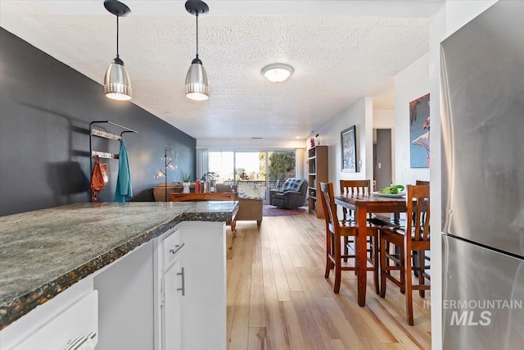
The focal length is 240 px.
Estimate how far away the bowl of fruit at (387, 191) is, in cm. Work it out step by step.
Edges: (372, 193), (405, 193)
Physical span ≈ 33.5 cm
Apparent span = 405 - 372 = 33 px
Distance = focal length * physical span / apparent span = 240 * 33.5 / 33 = 243.6 cm
